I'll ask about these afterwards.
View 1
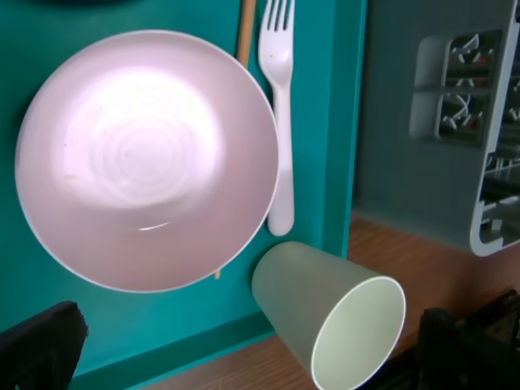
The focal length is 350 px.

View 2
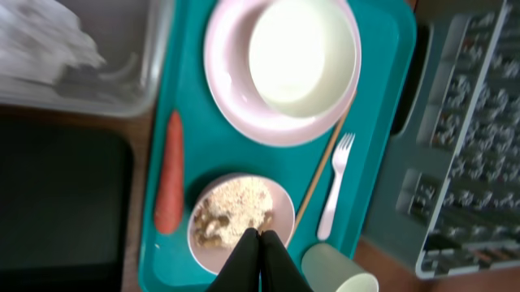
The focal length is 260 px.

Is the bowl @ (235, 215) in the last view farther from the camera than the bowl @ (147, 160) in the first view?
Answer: Yes
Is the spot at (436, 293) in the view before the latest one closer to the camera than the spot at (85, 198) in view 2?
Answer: No
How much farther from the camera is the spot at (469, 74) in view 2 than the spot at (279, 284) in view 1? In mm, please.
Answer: 61 mm
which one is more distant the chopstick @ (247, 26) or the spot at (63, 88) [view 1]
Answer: The chopstick @ (247, 26)
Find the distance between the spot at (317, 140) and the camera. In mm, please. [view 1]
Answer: 258 mm
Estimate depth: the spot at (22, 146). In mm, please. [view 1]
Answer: 126 mm
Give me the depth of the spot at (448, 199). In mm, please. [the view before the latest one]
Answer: 217 mm
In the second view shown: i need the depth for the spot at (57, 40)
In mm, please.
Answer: 209 mm
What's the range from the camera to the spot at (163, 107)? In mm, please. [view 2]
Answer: 258 mm
